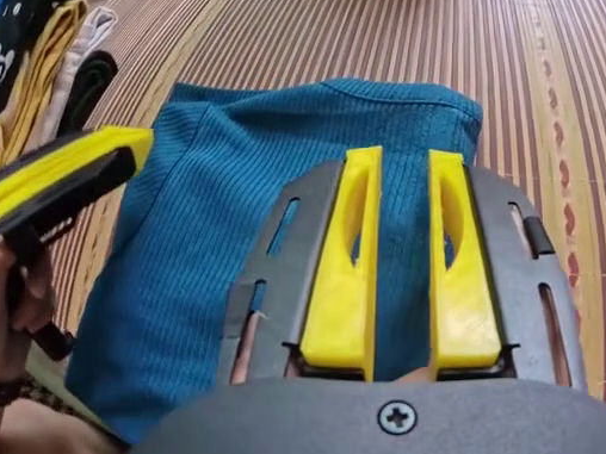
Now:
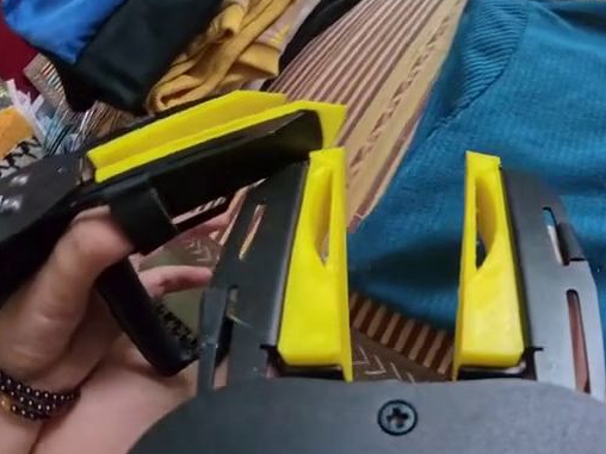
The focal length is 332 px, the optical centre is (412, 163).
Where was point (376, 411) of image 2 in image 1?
on the gripper
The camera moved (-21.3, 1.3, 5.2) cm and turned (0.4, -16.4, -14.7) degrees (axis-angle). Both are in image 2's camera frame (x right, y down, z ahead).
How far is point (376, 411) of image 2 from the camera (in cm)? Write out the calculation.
In image 1: it moves with the camera, so can't triangulate
Depth by eye ≈ 4.6 cm
